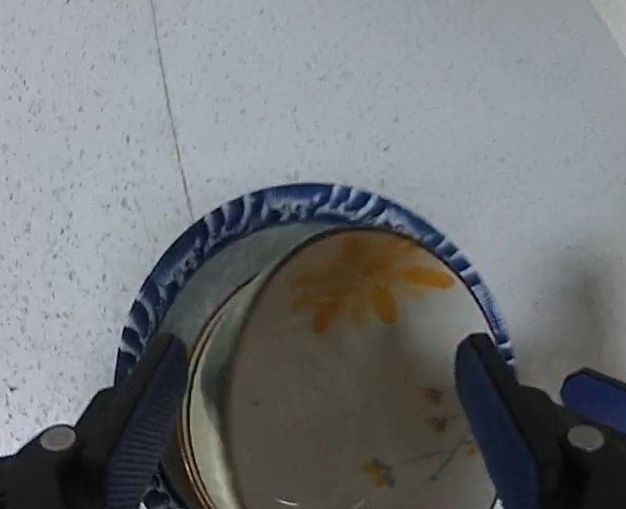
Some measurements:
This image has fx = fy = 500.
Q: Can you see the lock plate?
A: No.
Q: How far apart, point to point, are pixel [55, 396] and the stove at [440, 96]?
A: Stove not found.
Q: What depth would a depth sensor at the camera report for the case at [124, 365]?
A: Not in frame.
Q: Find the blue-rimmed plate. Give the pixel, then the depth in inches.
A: [330, 202], 8.1 inches
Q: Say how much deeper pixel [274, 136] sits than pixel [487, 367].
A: 6.1 inches.
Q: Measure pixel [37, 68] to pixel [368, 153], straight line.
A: 7.5 inches.
